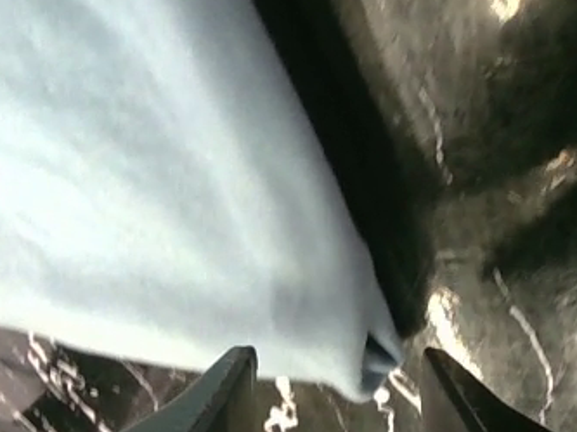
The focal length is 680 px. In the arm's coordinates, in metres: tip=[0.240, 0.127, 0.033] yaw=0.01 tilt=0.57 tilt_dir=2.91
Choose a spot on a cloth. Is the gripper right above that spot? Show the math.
Cloth: at (35, 82)
Spot straight below the gripper: (367, 323)
Gap right in the picture ≈ -0.081 m
Gap up in the picture ≈ 0.044 m
Picture right, in the arm's axes = (cos(yaw), sin(yaw)) = (cos(0.01), sin(0.01)) = (1.000, 0.010)
Picture up, in the arm's axes = (-sin(yaw), cos(yaw)) = (-0.010, 1.000)
Move = gap right × picture right + gap up × picture up = -0.081 × (1.000, 0.010) + 0.044 × (-0.010, 1.000) = (-0.081, 0.043) m
New position = tip + move = (0.240, 0.127) + (-0.081, 0.043) = (0.159, 0.170) m
Length of the move = √((-0.081)² + 0.043²) = 0.092 m
Lined up (within 0.02 m)? 0.092 ≥ 0.02, so no
